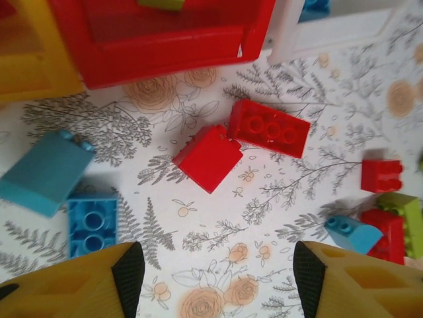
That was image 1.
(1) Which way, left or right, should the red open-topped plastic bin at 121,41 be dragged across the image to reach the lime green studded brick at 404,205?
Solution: right
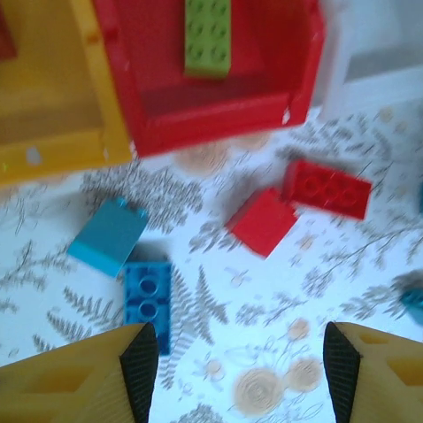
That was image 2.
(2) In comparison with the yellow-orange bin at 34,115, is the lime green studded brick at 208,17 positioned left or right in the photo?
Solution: right
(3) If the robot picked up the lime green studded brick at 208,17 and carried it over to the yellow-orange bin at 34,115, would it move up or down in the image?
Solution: down
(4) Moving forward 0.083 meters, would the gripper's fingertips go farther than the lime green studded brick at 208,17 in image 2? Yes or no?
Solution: no
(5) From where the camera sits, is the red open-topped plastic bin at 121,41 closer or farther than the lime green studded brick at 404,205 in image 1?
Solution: closer
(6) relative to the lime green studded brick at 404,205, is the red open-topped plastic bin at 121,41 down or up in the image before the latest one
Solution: up
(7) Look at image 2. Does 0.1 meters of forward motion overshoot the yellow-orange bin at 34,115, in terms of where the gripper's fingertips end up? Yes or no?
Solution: no
